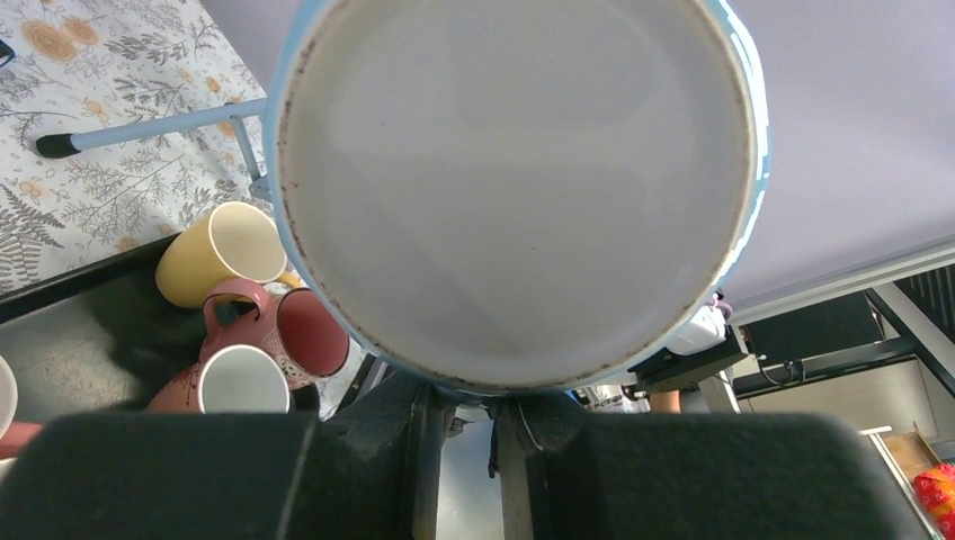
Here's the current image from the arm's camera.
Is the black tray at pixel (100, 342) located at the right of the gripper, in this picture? No
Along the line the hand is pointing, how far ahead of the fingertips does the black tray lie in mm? 130
